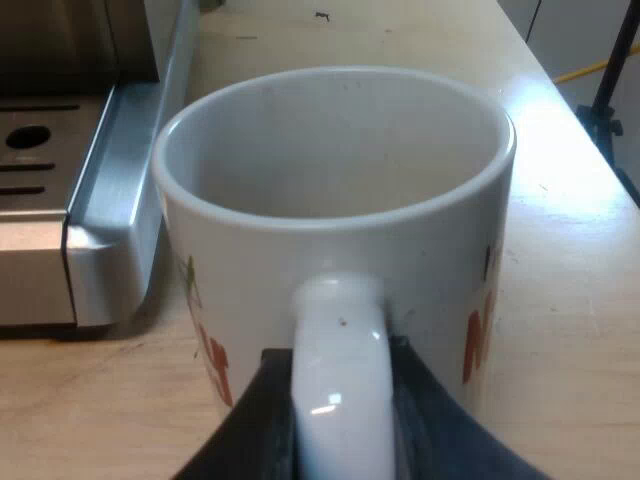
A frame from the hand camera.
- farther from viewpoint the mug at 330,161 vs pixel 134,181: pixel 134,181
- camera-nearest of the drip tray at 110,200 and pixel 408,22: the drip tray at 110,200
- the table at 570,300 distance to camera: 29.6 centimetres
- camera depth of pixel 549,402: 25.4 centimetres
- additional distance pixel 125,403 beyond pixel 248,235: 12.9 centimetres
